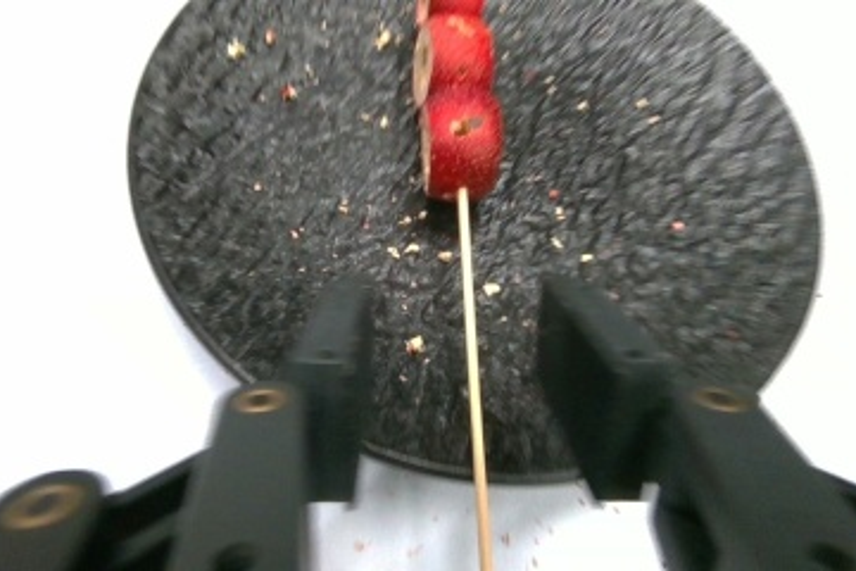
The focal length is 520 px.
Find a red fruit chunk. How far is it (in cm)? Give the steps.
Pixel: (460, 115)
Edges: (462, 91), (462, 186)
Span in the image = 186 - 91 = 95 px
Actual span ≈ 2.5 cm
Depth = focal length · actual span / span in the image = 520 · 2.5 / 95 = 13.7 cm
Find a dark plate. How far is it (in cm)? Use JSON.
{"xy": [652, 129], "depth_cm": 17.7}
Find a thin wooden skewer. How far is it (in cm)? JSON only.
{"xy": [462, 191], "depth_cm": 14.3}
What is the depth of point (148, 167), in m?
0.14
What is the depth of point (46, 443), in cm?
12.9
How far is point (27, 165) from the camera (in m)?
0.16
